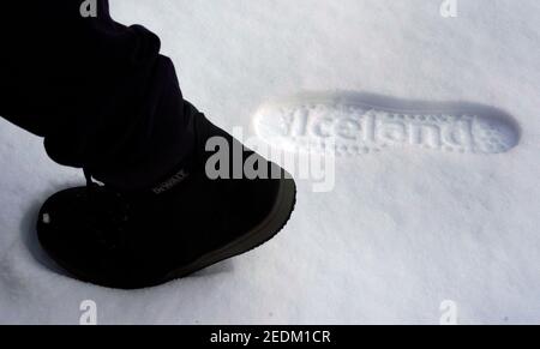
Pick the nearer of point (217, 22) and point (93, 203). point (93, 203)
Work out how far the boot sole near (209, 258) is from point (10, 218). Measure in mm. approx. 248 mm
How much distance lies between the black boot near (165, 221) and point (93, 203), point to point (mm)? approx. 88 mm
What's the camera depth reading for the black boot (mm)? approx. 1121 mm
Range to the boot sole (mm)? approx. 1144 mm
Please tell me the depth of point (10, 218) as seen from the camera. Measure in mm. approx. 1200 mm
